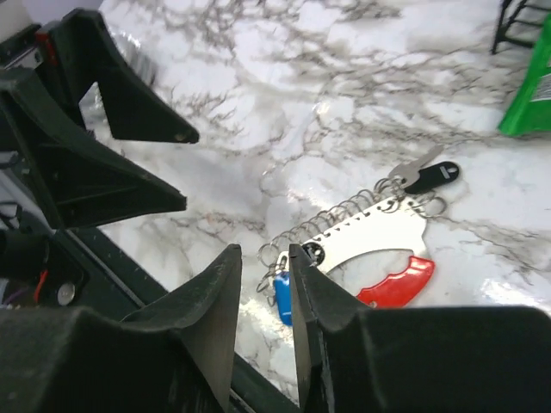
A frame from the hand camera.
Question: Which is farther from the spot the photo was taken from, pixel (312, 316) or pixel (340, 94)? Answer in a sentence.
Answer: Pixel (340, 94) sits farther back.

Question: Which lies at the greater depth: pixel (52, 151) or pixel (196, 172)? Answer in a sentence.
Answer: I think pixel (196, 172).

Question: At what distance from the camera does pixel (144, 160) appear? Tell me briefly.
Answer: Roughly 18 in.

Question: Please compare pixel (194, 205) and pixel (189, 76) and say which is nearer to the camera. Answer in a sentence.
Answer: That would be pixel (194, 205).

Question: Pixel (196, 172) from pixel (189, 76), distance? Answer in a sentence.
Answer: My estimate is 6 in.

